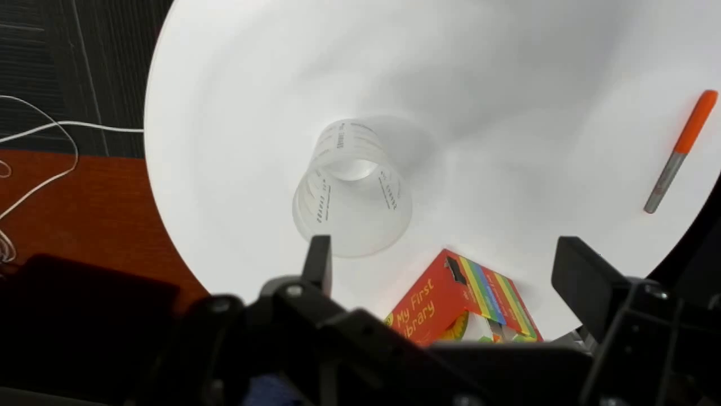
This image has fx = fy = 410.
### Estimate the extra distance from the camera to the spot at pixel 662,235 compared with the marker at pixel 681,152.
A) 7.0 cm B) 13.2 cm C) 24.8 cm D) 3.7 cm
A

